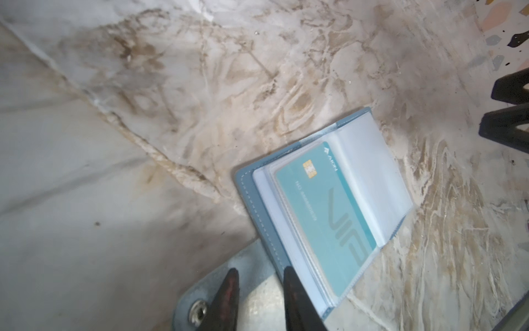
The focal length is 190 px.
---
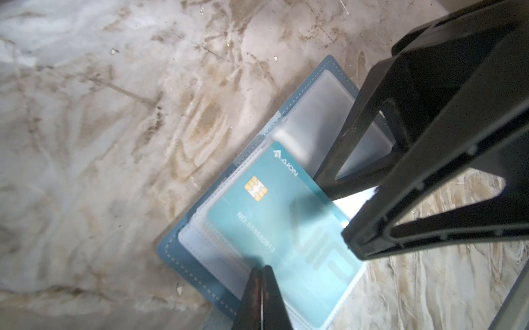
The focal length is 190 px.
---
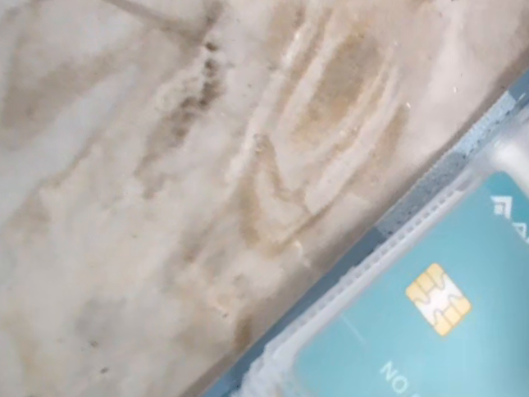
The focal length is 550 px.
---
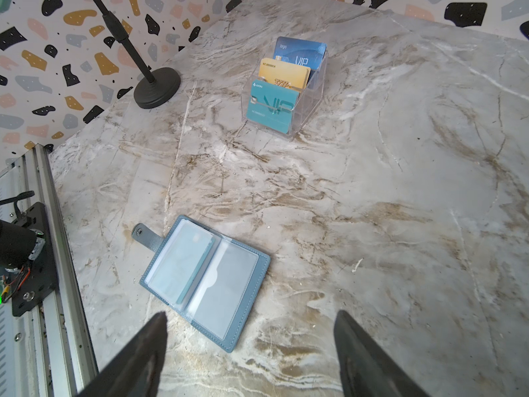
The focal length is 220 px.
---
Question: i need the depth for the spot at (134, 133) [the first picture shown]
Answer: Around 0.096 meters.

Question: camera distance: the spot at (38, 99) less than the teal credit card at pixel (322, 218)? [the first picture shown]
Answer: Yes.

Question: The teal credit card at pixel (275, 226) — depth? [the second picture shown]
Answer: Depth: 0.099 meters.

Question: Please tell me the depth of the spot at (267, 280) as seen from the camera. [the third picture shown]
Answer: That's 0.112 meters.

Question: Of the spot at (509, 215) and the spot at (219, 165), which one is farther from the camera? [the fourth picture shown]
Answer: The spot at (219, 165) is further.

